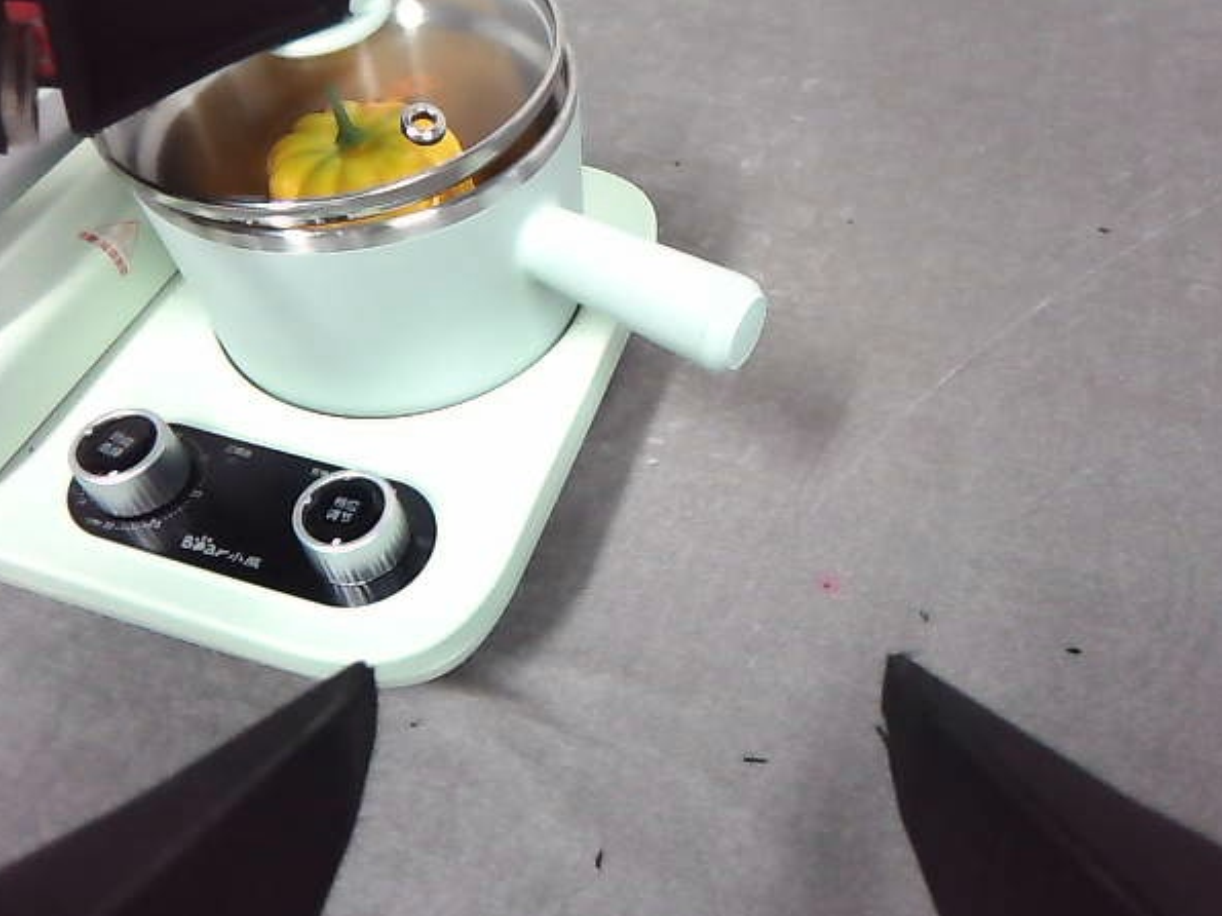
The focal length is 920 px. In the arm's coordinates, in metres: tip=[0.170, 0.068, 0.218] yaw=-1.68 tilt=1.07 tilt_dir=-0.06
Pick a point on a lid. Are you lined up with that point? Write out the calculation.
Lid: at (467, 50)
Going straight down, the gripper lands: below the image
Offset right in the image ≈ -0.070 m
Offset up in the image ≈ 0.305 m
Image right, in the arm's axes = (cos(yaw), sin(yaw)) = (cos(-1.68), sin(-1.68)) = (-0.109, -0.994)
Image up, in the arm's axes = (-sin(yaw), cos(yaw)) = (0.994, -0.109)
Move = offset right × image right + offset up × image up = -0.070 × (-0.109, -0.994) + 0.305 × (0.994, -0.109) = (0.311, 0.036) m
New position = tip + move = (0.170, 0.068) + (0.311, 0.036) = (0.481, 0.104) m
Length of the move = √(0.311² + 0.036²) = 0.313 m
Lined up (within 0.02 m)? 0.313 ≥ 0.02, so no
